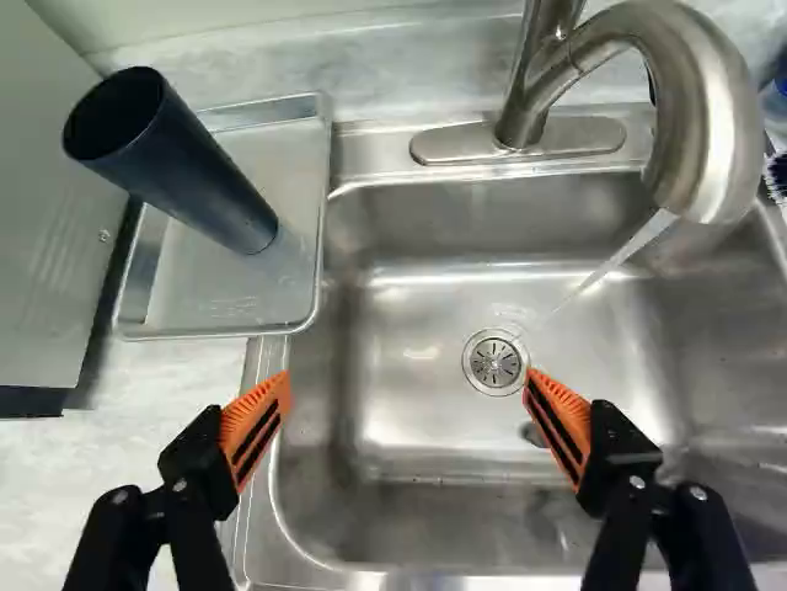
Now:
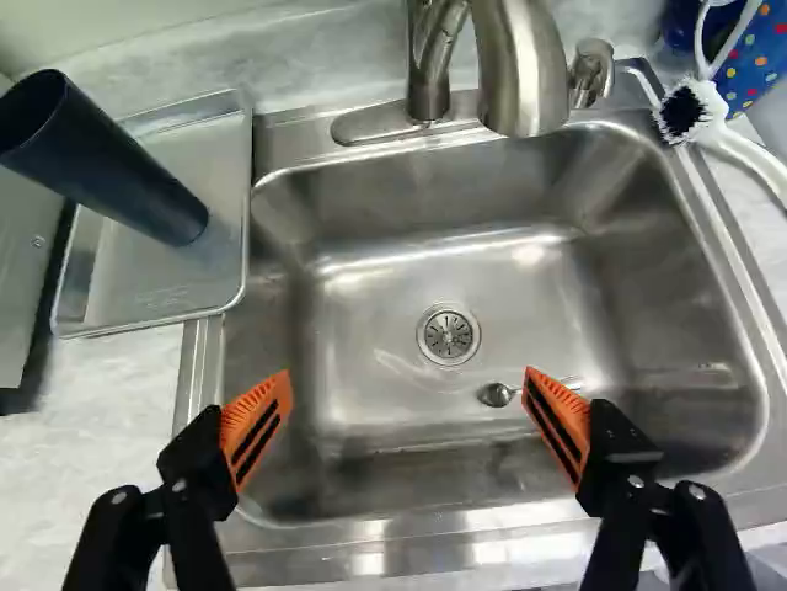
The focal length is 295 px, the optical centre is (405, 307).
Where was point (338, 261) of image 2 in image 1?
[391, 276]
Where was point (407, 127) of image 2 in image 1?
[493, 152]
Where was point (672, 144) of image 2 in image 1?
[777, 203]
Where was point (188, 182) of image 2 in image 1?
[259, 187]
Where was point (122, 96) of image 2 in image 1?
[197, 89]
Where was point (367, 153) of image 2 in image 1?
[445, 175]
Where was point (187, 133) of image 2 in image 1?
[259, 134]
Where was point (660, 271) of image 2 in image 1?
[744, 332]
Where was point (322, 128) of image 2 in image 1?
[402, 143]
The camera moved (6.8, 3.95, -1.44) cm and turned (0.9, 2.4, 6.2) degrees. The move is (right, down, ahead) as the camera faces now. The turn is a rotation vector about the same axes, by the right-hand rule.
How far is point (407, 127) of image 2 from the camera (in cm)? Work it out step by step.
In image 1: (493, 152)
Lens distortion: small
Without the rotation = (493, 152) rotated by (-0.9, -2.4, -6.2) degrees = (462, 152)
Parallax in x = 462 − 407 = 55 px
Pixels from centre = 462 − 405 = 57 px
Depth = (focal length × move right − pixels from centre × move ahead) / parallax = (295 × 6.8 − 57 × (-1.44)) / 55 = (2006 − (-82.08)) / 55 = 2088.08 / 55 = 38.0 cm
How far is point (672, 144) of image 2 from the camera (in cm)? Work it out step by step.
In image 1: (777, 203)
Lens distortion: too large to triangulate
Depth ≈ 34.8 cm
